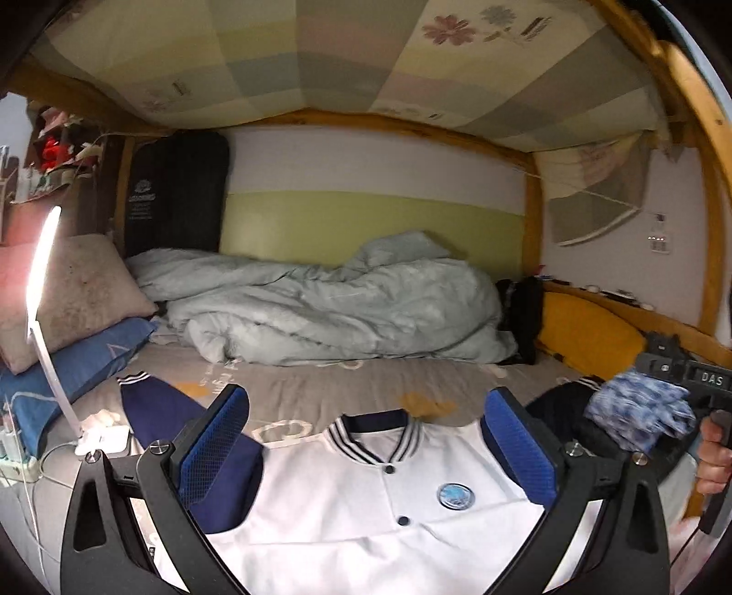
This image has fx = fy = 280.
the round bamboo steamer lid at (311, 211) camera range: not in view
real distance the point at (510, 109) to the point at (152, 236): 142.7 centimetres
camera distance the point at (576, 290) minus the bed at (347, 389): 25.8 centimetres
viewer distance to the white baseball jacket at (366, 512): 33.1 centimetres
estimated depth of the rumpled pale duvet at (329, 302): 88.9 centimetres
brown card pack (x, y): not in view
